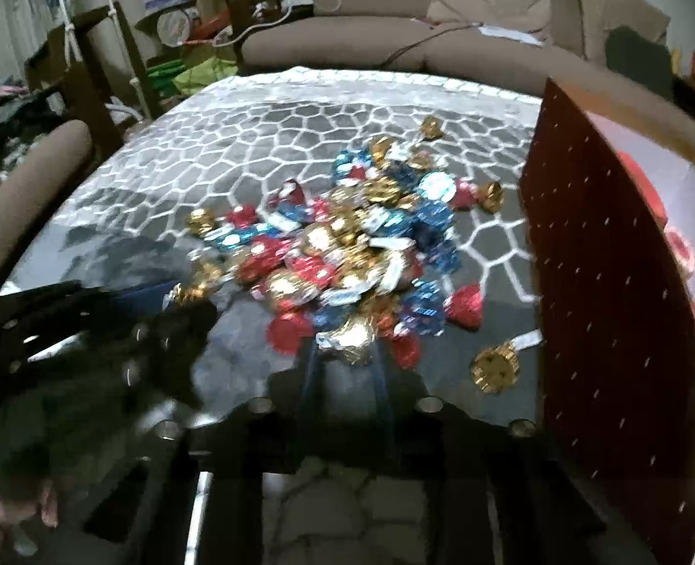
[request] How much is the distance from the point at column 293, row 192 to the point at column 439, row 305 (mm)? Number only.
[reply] 107
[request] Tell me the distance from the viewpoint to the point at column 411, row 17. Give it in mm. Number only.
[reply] 895
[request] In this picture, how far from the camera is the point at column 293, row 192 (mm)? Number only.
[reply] 177
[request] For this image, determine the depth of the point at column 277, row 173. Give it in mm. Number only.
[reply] 230
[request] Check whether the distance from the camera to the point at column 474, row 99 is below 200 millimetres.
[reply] No
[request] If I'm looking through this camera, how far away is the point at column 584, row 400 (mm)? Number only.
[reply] 78
